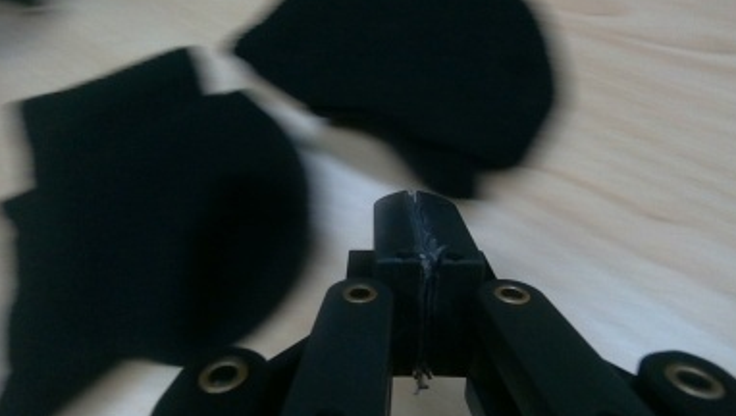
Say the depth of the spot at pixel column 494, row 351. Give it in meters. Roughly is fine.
About 0.06 meters.

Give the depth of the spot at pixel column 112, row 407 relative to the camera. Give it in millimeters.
117 millimeters from the camera.

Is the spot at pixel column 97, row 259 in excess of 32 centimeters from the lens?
Nope

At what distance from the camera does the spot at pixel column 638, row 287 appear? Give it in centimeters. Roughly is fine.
Looks like 13 centimeters.

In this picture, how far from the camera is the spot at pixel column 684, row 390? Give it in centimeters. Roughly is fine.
Around 5 centimeters.

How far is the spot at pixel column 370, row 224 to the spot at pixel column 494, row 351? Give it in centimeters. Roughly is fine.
The distance is about 8 centimeters.

